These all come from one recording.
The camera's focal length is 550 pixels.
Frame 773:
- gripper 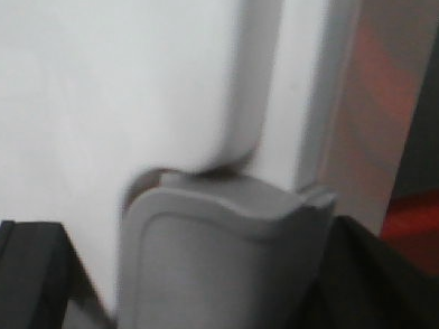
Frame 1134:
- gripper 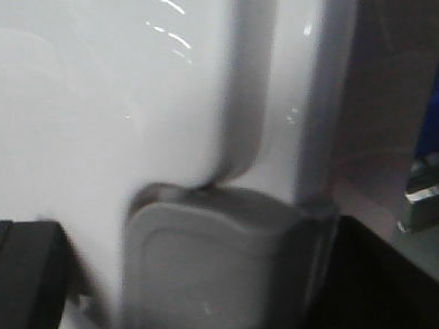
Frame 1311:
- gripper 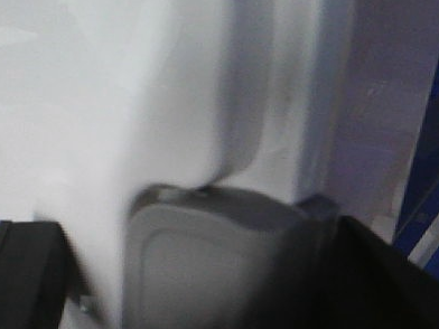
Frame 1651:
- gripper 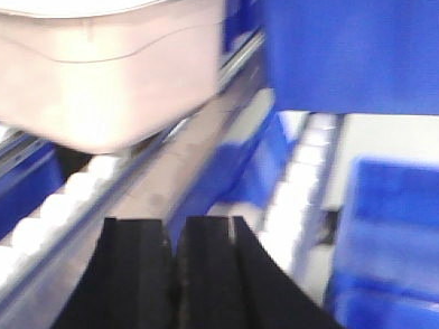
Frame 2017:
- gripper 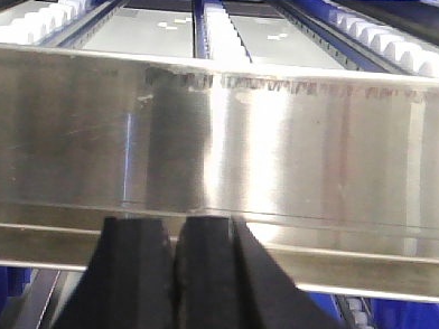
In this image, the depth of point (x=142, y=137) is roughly 8.6 inches.
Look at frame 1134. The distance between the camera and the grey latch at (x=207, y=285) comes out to 3.3 inches.
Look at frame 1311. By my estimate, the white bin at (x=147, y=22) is 3.0 inches from the camera.
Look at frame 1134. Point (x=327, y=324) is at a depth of 3.7 inches.
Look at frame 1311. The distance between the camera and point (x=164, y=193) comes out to 3.4 inches.
